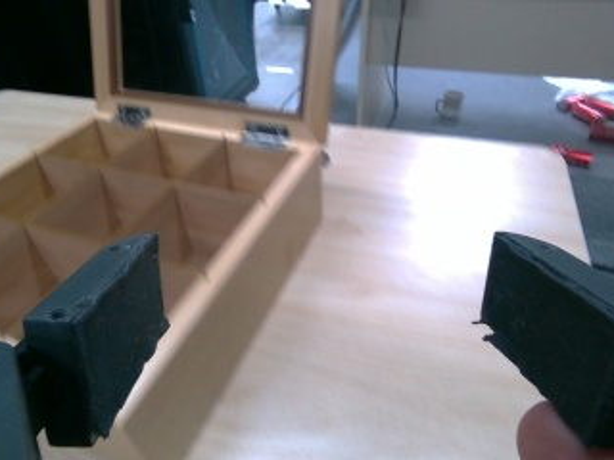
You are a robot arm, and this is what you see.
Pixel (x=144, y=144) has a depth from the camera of 0.348 m.
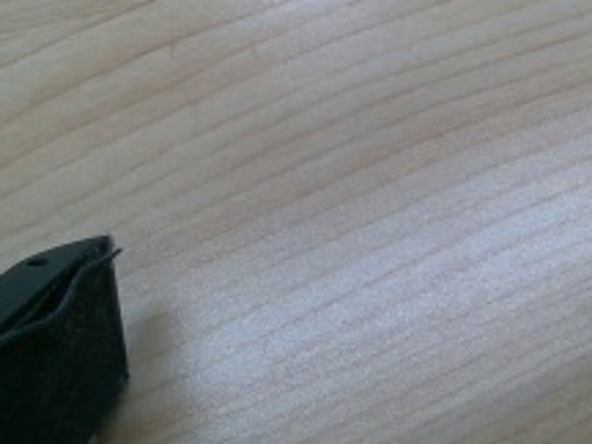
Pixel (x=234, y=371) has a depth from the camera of 0.098 m.
